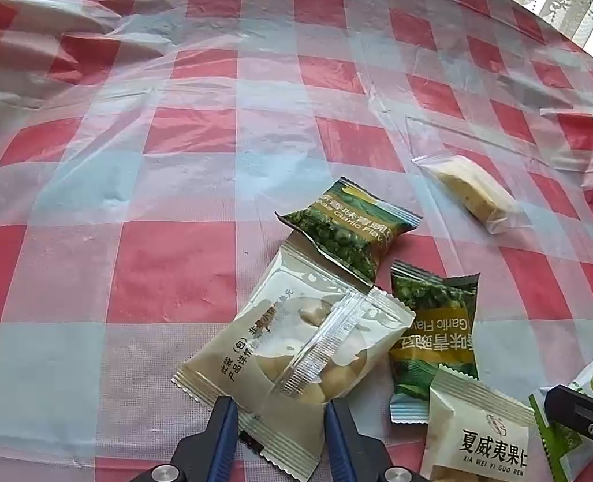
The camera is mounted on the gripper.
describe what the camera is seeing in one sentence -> A two-fingered gripper is over some small wrapped snacks on a table with a red and white checked plastic cover.
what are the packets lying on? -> a checked plastic tablecloth
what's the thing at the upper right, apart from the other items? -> a pale yellow snack in a clear wrapper
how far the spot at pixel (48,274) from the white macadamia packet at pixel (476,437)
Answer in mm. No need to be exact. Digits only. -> 197
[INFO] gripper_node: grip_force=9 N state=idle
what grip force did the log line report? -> 9 N
